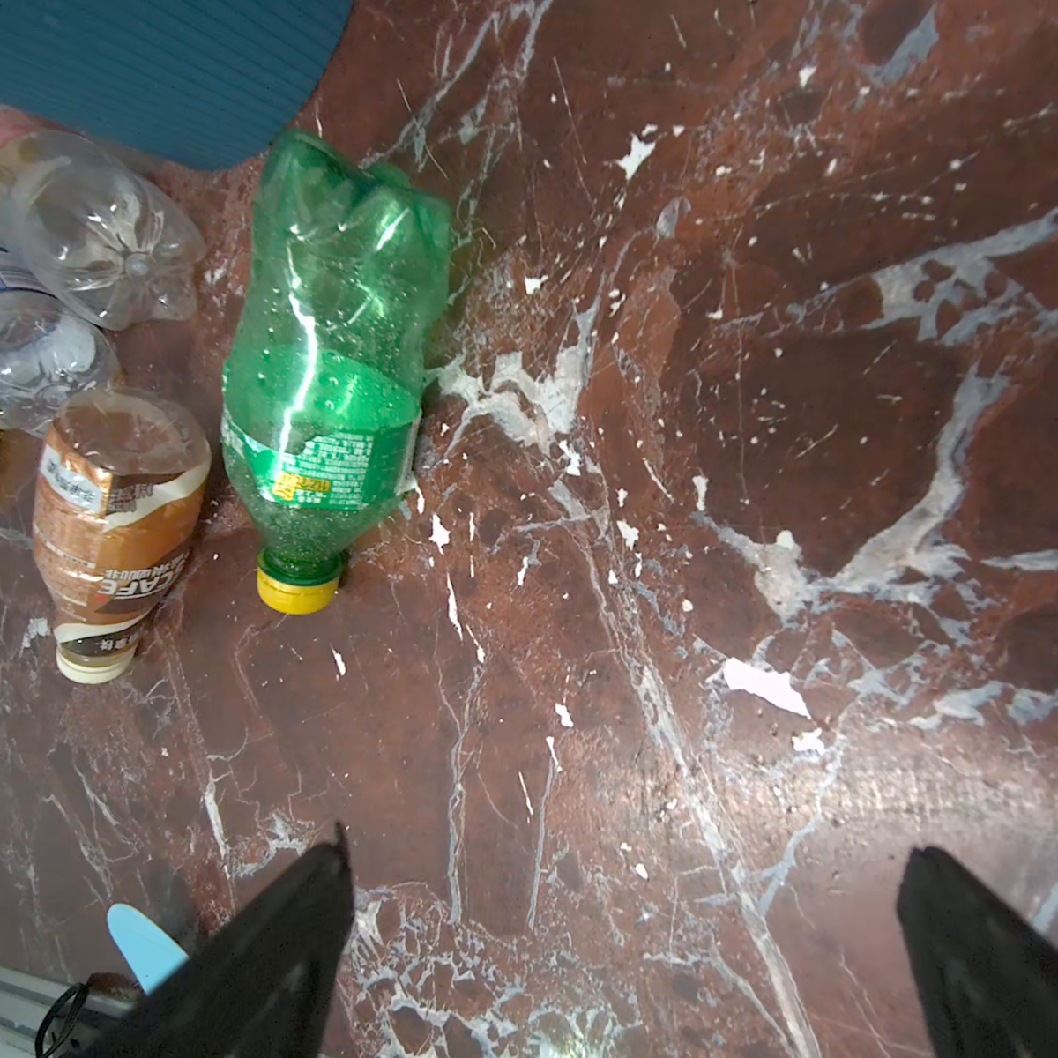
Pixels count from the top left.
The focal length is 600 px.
Q1. Would a coin placed midway between the brown bottle at pixel x=125, y=457 and the green bottle at pixel x=325, y=376 be on the right of the green bottle at pixel x=325, y=376 in the photo?
A1. no

Q2. To slide the green bottle at pixel x=325, y=376 to the horizontal centre of the photo, which way should it move, left or right?
A2. right

Q3. If this photo were rotated a quarter turn clockwise, which part would the brown bottle at pixel x=125, y=457 end up in, top or bottom?
A3. top

